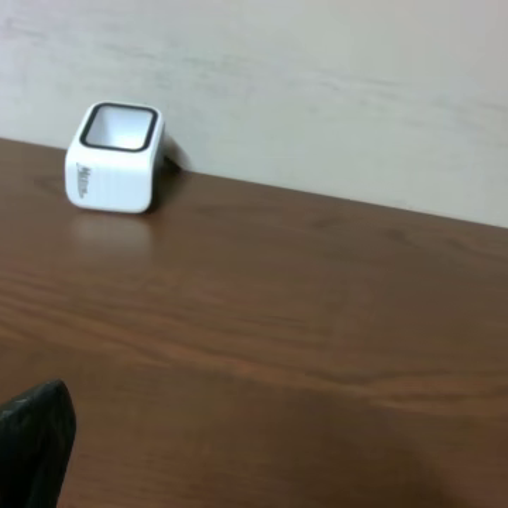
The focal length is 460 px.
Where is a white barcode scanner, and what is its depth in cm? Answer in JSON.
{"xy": [115, 154], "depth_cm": 45.8}
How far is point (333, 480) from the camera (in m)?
0.262
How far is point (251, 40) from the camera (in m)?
0.525
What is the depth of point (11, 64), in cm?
56.1
